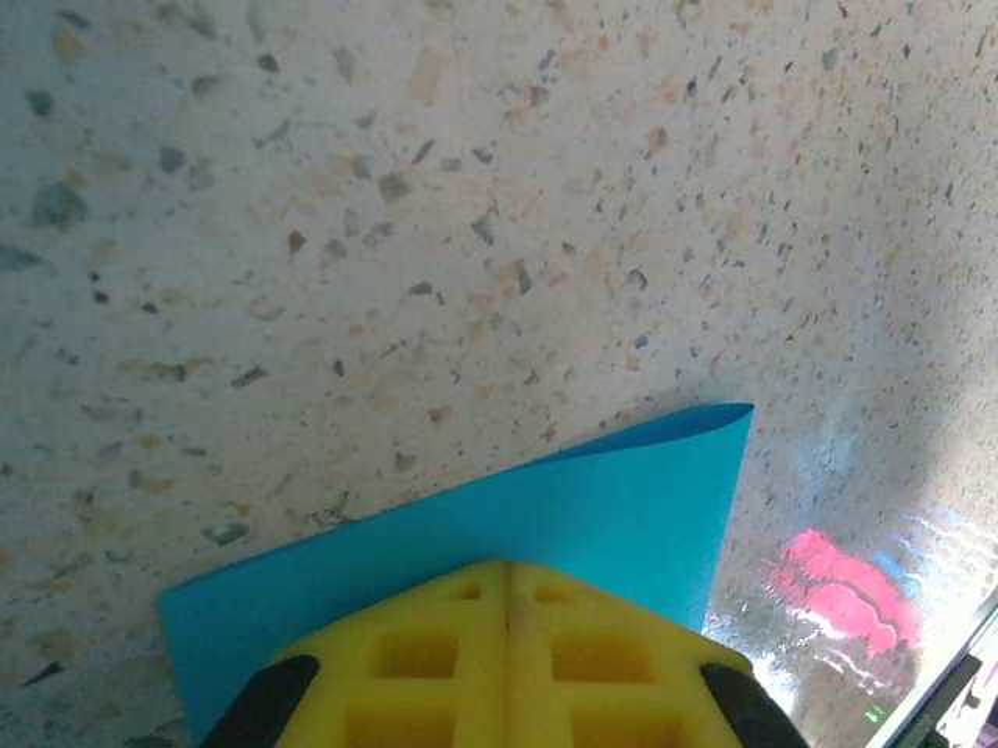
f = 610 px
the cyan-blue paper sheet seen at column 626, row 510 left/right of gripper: right
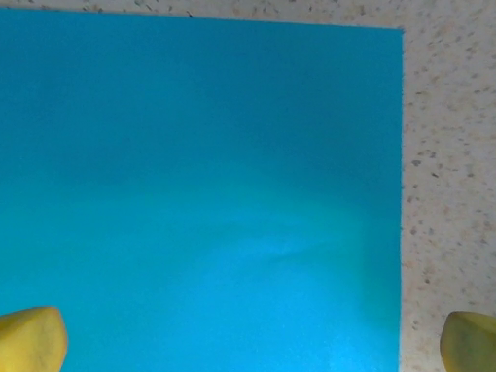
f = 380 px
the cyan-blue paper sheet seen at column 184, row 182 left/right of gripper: left
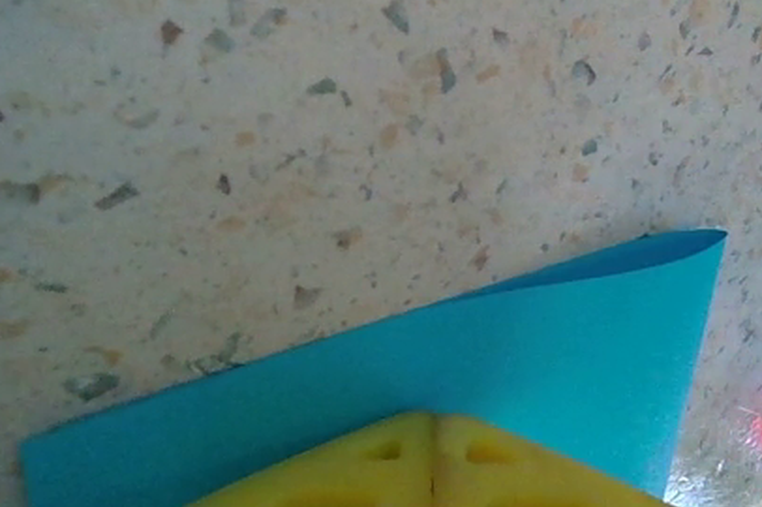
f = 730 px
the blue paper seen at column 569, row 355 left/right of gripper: right
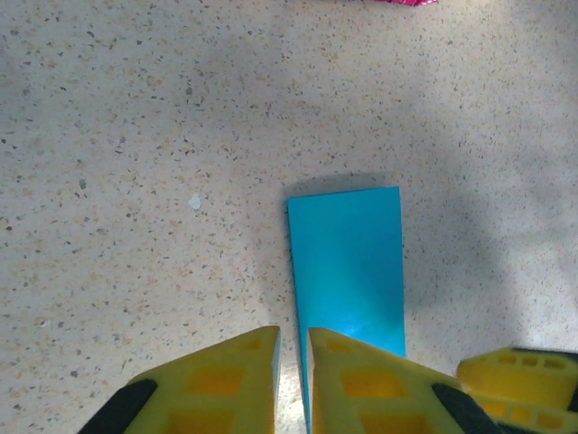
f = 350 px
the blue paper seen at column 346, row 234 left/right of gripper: right
